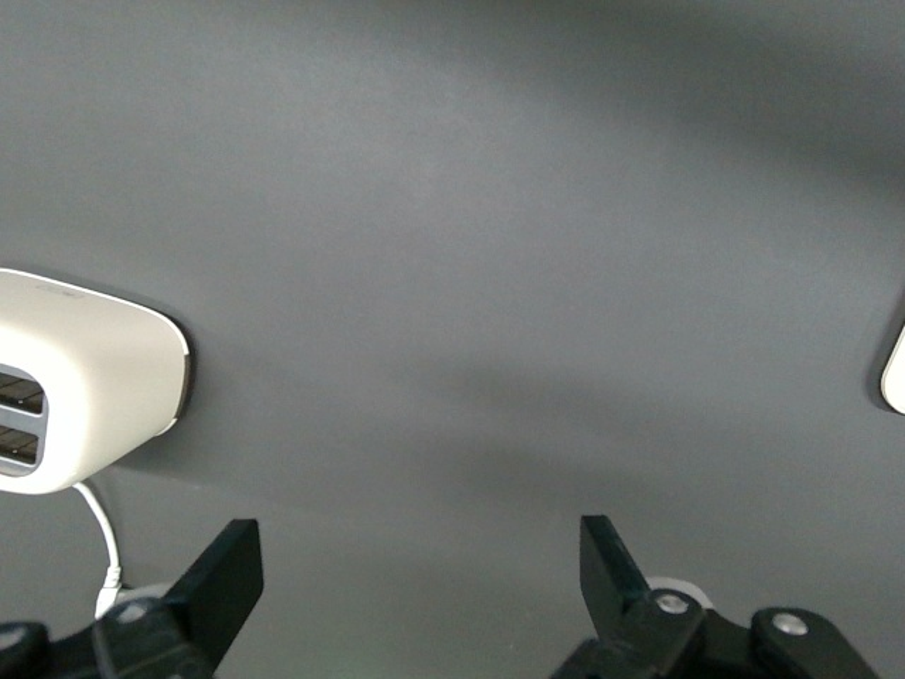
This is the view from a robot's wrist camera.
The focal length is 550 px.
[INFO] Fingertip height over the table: 0.388 meters.
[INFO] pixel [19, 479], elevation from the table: 0.163 meters.
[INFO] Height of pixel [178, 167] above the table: 0.000 meters.
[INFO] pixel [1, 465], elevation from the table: 0.158 meters.
